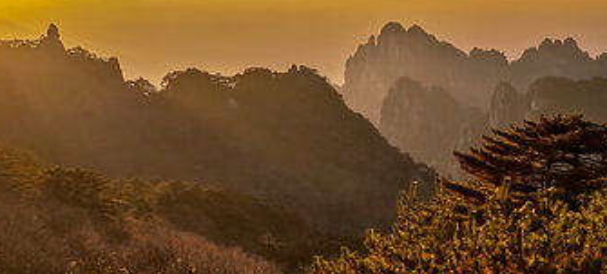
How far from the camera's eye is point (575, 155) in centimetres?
2897

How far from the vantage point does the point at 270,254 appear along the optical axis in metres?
46.1

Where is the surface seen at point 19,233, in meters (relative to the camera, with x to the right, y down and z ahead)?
(-13.35, 4.48, 31.48)

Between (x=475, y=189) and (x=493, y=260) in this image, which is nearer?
(x=493, y=260)

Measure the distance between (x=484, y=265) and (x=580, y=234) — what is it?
1124mm

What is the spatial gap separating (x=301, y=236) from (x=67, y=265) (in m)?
31.3

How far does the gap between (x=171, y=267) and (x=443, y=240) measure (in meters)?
21.3

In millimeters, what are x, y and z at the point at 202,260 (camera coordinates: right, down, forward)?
(-5390, 6526, 35920)

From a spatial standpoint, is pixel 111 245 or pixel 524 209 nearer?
pixel 524 209

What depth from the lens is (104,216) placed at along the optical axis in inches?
1609

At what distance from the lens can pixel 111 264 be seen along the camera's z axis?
102 ft

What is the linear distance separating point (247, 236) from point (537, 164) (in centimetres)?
2801

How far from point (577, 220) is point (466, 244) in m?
1.47

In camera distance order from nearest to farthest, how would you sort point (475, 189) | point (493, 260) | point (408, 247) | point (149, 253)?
1. point (493, 260)
2. point (408, 247)
3. point (475, 189)
4. point (149, 253)

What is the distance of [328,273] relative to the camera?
43.9 ft

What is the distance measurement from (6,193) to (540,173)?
98.8 ft

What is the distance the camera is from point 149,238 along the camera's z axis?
3828cm

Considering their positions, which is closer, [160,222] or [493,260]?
[493,260]

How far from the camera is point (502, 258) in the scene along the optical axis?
7.91 metres

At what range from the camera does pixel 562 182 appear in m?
27.2

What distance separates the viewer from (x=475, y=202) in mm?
27712

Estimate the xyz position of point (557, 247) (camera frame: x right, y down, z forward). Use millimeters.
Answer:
(2814, 1215, 7505)

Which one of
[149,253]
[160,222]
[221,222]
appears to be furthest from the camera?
[221,222]
